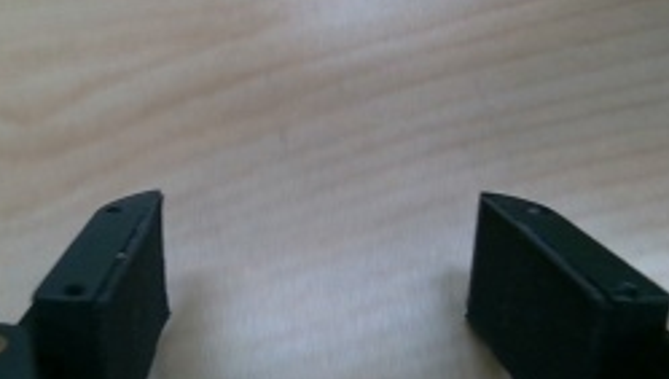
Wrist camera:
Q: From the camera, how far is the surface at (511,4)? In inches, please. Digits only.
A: 6.0
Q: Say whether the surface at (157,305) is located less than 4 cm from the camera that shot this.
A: No.
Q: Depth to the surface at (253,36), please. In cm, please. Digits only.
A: 14.7
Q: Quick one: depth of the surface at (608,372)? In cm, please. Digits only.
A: 7.0
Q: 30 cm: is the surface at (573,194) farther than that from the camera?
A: No.
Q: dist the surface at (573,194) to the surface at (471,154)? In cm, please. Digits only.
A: 2.2
